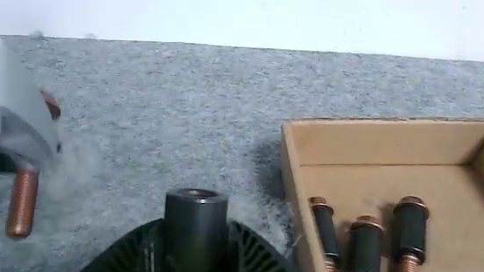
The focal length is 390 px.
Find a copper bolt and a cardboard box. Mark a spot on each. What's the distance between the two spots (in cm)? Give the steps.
Copper bolt: at (25, 184), depth ≈ 15.6 cm
Cardboard box: at (362, 164), depth ≈ 29.3 cm
Offset in the image plane ≈ 18.4 cm
Depth offset = 29.3 - 15.6 = 13.7 cm
Total distance = sqrt(offset in the image plane^2 + depth offset^2) = sqrt(18.4^2 + 13.7^2) = 22.9 cm
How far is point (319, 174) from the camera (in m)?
0.29
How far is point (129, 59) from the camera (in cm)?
41.4
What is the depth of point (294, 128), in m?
0.27
